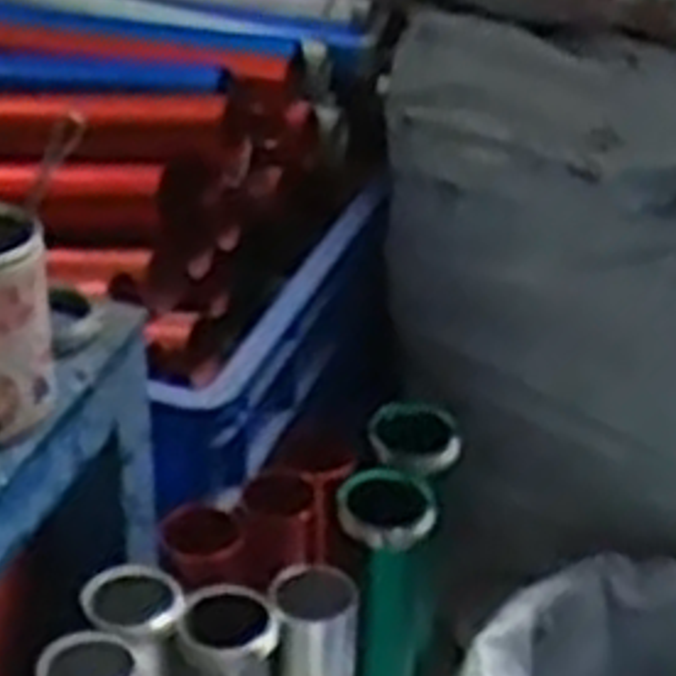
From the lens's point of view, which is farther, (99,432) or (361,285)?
(361,285)

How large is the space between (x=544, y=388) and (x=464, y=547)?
169mm

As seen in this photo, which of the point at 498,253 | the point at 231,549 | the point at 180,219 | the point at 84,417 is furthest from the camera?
the point at 498,253

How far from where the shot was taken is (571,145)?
1183 mm

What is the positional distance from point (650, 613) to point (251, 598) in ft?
1.35

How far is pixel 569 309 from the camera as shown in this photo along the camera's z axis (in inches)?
49.04

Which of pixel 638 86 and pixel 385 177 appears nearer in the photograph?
pixel 638 86

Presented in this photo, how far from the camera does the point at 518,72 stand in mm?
1205

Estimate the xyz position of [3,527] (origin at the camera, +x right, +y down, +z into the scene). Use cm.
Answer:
(-17.2, 9.8, 81.8)

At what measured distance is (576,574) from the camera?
1212 mm

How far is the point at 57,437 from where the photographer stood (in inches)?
33.91

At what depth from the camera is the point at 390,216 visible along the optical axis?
4.248 ft

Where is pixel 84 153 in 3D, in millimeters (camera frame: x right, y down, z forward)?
(-176, -129, 1102)

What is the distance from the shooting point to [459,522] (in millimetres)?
1349

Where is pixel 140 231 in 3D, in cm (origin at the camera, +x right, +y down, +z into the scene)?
(-13.6, -7.4, 109.0)

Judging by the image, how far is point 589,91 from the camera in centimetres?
117.9

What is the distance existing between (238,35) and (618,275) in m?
0.38

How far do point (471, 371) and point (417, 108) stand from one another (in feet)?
0.74

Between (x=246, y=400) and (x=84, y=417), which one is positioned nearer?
(x=84, y=417)

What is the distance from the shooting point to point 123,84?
3.874ft

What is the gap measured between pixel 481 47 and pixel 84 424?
0.49m

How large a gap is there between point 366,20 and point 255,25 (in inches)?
4.28

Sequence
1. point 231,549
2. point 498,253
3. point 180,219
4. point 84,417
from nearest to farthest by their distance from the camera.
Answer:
point 84,417 → point 231,549 → point 180,219 → point 498,253
